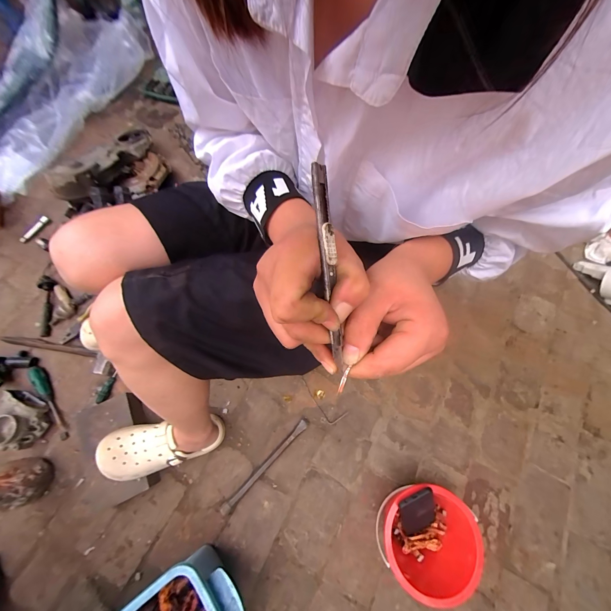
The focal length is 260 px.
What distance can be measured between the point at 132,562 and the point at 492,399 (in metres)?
0.95

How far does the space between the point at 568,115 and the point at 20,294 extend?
1137mm

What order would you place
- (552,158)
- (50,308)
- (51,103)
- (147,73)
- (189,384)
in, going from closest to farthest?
(552,158), (189,384), (50,308), (51,103), (147,73)

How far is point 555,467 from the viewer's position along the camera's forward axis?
2.197 feet

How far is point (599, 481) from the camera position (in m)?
0.67

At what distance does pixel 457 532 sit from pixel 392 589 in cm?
19.3

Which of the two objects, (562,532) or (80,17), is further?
(80,17)

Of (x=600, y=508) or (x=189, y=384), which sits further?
(x=600, y=508)

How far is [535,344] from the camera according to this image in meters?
0.79

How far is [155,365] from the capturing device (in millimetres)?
348

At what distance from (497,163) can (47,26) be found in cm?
166.7

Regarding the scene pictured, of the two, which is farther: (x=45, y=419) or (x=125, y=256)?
(x=45, y=419)

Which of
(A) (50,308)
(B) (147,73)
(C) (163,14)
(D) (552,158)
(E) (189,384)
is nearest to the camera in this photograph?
(D) (552,158)

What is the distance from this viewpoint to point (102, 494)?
0.54 m

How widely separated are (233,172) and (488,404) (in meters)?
0.83

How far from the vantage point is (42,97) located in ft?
3.22

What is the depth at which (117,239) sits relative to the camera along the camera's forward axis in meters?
0.33

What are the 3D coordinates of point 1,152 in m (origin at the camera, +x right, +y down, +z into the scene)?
(-1.029, -0.518, 0.895)

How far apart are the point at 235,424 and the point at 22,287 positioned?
744 millimetres

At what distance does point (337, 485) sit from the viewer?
0.64m

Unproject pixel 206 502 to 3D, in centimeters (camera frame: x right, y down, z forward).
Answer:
(-23.0, 45.7, 61.3)

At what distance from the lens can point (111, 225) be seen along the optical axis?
1.077 feet

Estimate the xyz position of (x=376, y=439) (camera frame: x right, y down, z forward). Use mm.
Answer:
(180, 342, 676)
